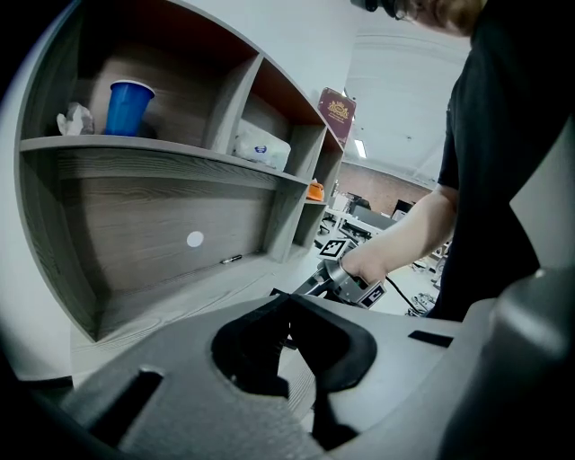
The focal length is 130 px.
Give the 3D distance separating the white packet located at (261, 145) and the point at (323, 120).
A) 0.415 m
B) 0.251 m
B)
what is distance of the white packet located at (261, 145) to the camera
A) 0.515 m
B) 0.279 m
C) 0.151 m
B)
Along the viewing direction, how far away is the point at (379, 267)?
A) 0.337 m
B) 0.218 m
B)
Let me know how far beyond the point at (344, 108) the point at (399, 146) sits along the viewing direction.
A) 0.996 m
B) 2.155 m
B)
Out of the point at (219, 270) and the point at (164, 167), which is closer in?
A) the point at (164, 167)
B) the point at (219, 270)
A)
